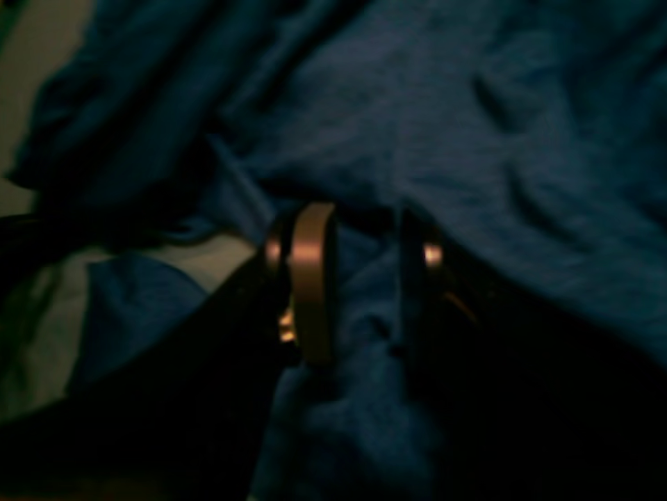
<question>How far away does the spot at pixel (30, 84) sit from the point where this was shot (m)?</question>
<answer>That's 0.438 m.</answer>
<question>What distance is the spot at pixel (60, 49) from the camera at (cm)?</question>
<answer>Looks like 39.3 cm.</answer>
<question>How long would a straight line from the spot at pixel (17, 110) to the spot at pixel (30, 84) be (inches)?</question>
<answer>Around 1.5 in.</answer>
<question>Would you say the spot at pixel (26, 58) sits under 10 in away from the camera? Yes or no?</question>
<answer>no</answer>
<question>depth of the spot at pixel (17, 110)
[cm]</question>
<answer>Approximately 45.3 cm.</answer>
